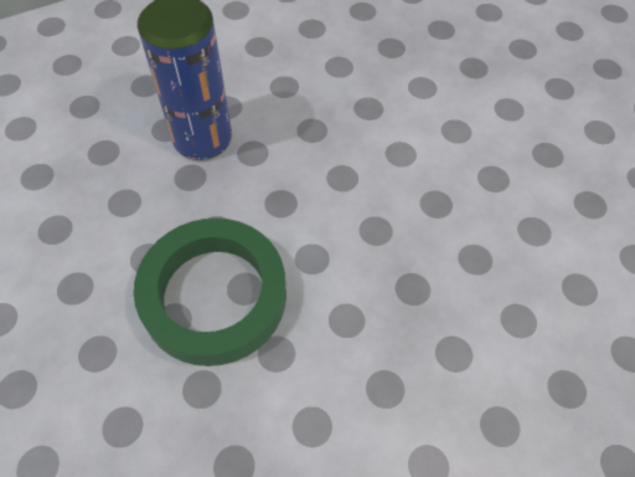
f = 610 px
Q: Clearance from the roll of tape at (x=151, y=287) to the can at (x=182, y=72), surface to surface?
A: Around 2.8 inches
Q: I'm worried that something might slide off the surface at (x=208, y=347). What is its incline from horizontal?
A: Around 0°
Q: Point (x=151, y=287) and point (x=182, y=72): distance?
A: Around 6.1 inches
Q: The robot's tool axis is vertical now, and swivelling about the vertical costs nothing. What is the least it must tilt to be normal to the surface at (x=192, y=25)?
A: Around 1°
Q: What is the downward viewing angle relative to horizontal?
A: Around 60°
